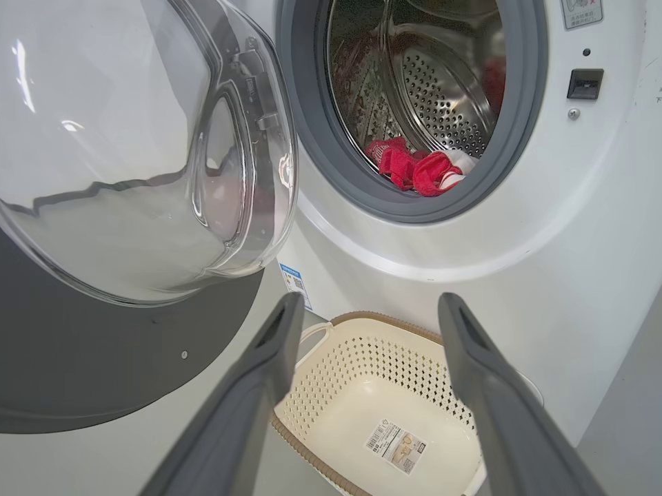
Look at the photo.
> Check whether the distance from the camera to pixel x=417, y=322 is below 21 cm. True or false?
false
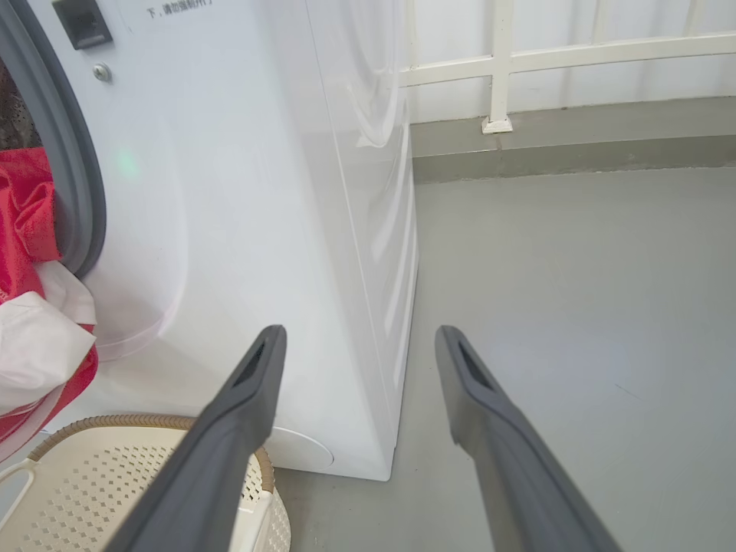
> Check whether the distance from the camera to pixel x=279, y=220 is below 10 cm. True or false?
false
